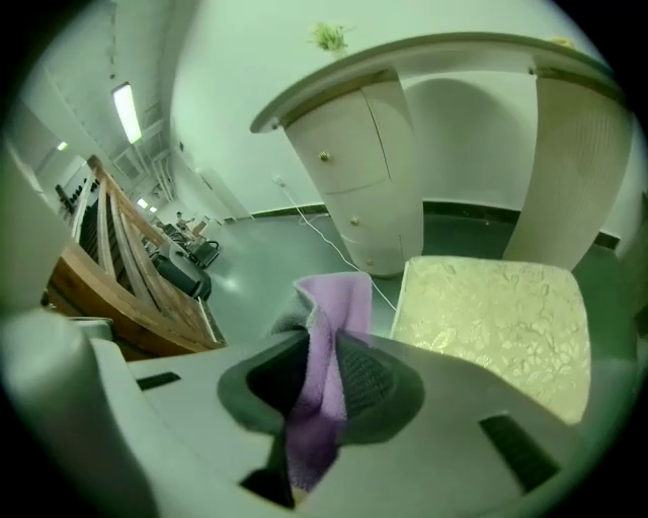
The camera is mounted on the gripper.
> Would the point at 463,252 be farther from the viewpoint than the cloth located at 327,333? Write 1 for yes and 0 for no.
1
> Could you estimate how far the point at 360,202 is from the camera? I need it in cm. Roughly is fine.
Approx. 45 cm.
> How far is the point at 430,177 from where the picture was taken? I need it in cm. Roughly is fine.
Approx. 68 cm.
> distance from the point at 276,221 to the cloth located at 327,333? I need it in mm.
Approx. 1938 mm.
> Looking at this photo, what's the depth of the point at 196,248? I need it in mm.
Approx. 1918 mm.
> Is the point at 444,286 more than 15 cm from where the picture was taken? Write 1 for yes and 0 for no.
1
